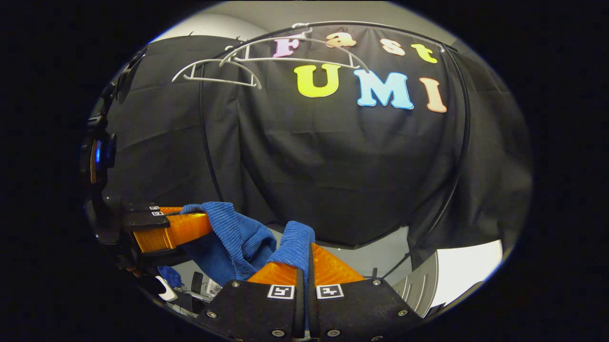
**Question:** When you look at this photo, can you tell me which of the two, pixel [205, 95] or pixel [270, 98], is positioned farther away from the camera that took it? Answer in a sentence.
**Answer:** My answer is pixel [270, 98].

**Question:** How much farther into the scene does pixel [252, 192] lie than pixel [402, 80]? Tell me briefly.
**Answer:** 48.1 centimeters more distance.

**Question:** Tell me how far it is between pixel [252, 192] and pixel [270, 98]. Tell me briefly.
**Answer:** Roughly 75.1 centimeters in a straight line.

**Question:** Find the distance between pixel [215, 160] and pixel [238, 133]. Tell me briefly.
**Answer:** approx 27.5 centimeters

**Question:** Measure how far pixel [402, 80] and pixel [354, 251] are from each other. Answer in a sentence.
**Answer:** My estimate is 140.4 centimeters.

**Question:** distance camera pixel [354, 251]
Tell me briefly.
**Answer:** Depth: 102.3 centimeters.

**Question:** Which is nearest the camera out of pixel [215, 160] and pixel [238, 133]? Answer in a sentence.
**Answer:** I'd say pixel [215, 160].

